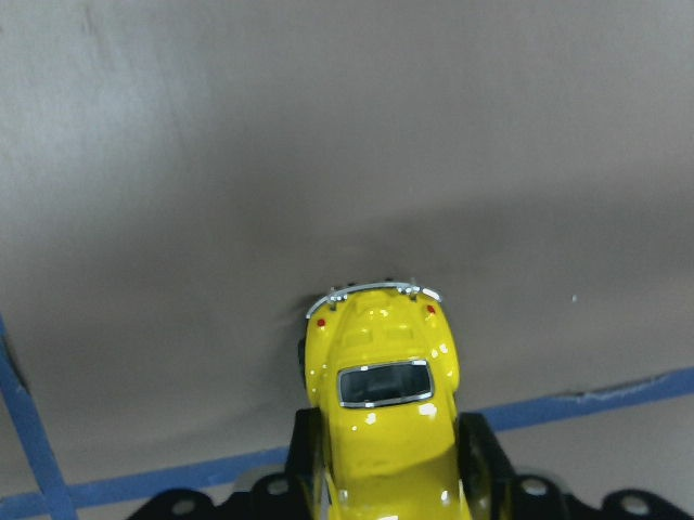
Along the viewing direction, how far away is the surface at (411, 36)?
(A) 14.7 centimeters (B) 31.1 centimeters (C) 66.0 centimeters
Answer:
(A) 14.7 centimeters
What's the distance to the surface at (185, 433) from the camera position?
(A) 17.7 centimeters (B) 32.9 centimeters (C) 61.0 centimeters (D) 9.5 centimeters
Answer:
(A) 17.7 centimeters
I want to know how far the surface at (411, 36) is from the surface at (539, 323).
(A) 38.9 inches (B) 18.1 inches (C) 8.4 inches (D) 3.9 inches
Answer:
(D) 3.9 inches
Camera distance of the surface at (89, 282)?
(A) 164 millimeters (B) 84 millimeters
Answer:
(A) 164 millimeters
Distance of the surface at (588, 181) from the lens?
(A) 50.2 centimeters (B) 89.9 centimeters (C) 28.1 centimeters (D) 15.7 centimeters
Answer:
(D) 15.7 centimeters
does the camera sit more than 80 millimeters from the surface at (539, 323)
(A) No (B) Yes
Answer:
(B) Yes
